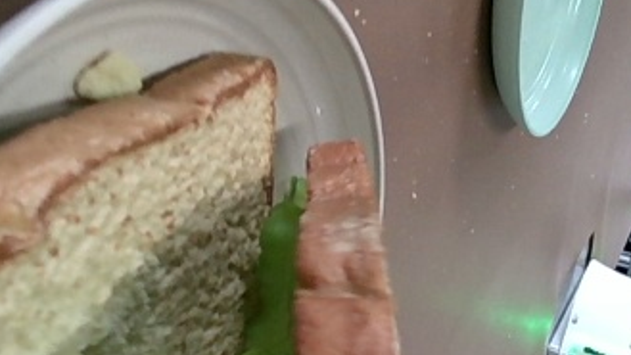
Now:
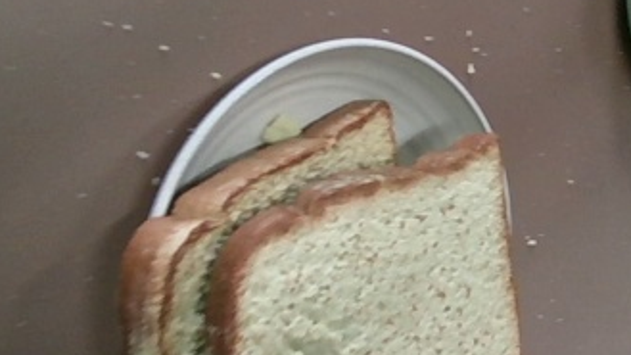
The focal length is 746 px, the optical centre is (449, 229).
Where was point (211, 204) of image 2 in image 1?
[14, 203]
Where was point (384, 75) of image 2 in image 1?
[264, 21]
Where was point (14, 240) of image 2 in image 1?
out of view
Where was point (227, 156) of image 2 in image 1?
[14, 108]
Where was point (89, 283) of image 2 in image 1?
out of view
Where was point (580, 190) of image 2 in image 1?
[421, 207]
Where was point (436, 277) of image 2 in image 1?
hidden
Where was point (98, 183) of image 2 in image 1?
out of view
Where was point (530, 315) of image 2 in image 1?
out of view
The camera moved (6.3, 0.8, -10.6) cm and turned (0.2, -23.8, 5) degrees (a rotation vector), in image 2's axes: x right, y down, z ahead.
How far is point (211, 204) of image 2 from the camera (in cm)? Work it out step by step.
Match in image 1: (14, 203)
Lens distortion: small
With the camera's turn undone = (14, 203) rotated by (-0.2, 23.8, -5) degrees = (364, 229)
Parallax in x = 364 - 211 = 153 px
Pixels from centre = 364 - 449 = -85 px
Depth = (focal length * move right - pixels from centre * move ahead) / parallax = (746 * 6.3 - (-85) * (-10.6)) / 153 = (4699.8 - 901) / 153 = 3798.8 / 153 = 24.8 cm
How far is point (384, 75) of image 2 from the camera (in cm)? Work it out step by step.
Match in image 1: (264, 21)
Lens distortion: small
With the camera's turn undone = (264, 21) rotated by (-0.2, 23.8, -5) degrees = (561, 31)
Parallax in x = 561 - 384 = 177 px
Pixels from centre = 561 - 449 = 112 px
Depth = (focal length * move right - pixels from centre * move ahead) / parallax = (746 * 6.3 - 112 * (-10.6)) / 177 = (4699.8 - (-1187.2)) / 177 = 5887 / 177 = 33.3 cm
